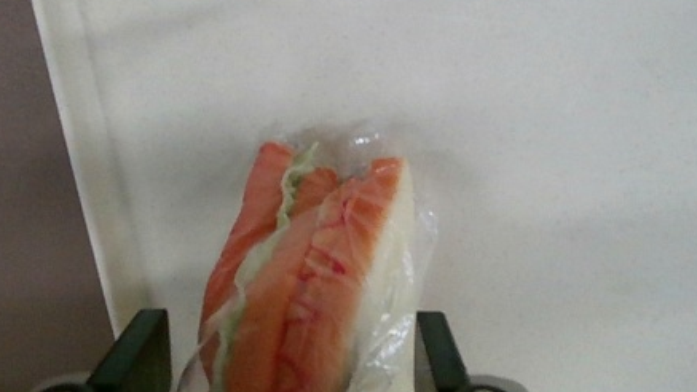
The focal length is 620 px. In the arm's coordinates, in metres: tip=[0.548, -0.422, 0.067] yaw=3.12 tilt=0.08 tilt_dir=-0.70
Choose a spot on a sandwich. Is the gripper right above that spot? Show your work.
Sandwich: pixel (297, 338)
Spot straight below the gripper: (295, 335)
Gap right in the image ≈ 0.003 m
Gap up in the image ≈ 0.005 m
Image right, in the arm's axes = (cos(yaw), sin(yaw)) = (cos(3.12), sin(3.12)) = (-1.000, 0.022)
Image up, in the arm's axes = (-sin(yaw), cos(yaw)) = (-0.022, -1.000)
Move = gap right · image right + gap up · image up = 0.003 · (-1.000, 0.022) + 0.005 · (-0.022, -1.000) = (-0.003, -0.005) m
New position = tip + move = (0.548, -0.422) + (-0.003, -0.005) = (0.545, -0.427) m
Length of the move = √((-0.003)² + (-0.005)²) = 0.006 m
Lined up (within 0.02 m)? 0.006 < 0.02, so yes
